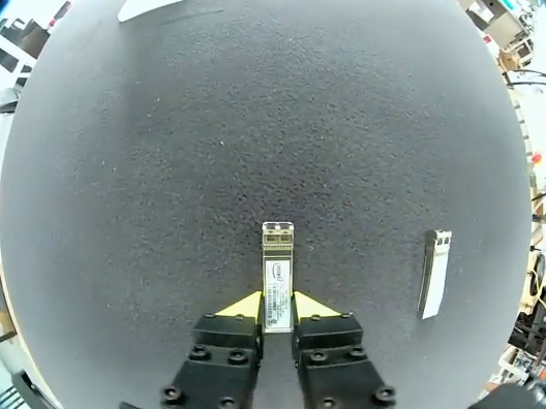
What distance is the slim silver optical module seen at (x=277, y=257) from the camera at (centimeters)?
10.2 cm
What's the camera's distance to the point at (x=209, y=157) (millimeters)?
106 mm
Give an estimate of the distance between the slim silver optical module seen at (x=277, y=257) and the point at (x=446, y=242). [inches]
4.0 in
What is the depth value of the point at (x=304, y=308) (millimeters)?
89 mm
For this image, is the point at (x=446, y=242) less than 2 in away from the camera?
no
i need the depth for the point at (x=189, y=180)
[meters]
0.105 m
